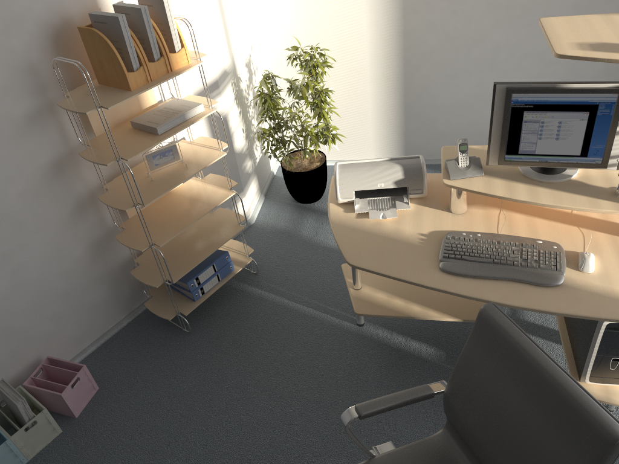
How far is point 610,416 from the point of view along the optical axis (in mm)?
1246

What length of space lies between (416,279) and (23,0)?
1988 mm

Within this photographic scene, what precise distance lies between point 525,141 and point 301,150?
1994 millimetres

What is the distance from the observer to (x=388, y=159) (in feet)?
8.52

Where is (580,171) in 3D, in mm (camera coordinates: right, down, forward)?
(1164, -262, 2308)

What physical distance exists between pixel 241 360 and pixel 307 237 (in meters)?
1.06

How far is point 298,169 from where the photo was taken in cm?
375

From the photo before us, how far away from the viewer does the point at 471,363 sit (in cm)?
161

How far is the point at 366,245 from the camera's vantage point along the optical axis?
2.33m

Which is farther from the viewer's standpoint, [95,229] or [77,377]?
[95,229]

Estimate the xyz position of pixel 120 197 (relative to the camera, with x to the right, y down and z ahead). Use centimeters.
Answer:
(-92, -17, 261)

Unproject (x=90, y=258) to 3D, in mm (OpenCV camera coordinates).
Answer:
(-1172, 144, 2868)

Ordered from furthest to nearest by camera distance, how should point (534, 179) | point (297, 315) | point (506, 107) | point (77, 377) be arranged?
1. point (297, 315)
2. point (77, 377)
3. point (534, 179)
4. point (506, 107)

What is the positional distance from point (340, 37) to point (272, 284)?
1.78 m

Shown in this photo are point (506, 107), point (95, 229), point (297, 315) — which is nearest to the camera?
point (506, 107)

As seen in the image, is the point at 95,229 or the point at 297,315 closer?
the point at 95,229

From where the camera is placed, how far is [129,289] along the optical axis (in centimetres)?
314

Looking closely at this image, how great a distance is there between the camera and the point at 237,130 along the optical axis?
140 inches

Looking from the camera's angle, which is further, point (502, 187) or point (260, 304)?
point (260, 304)

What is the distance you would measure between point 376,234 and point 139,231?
1257 millimetres

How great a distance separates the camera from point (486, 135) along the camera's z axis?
3.96m

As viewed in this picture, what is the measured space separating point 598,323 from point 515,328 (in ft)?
2.84

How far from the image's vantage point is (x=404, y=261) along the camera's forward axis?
87.6 inches
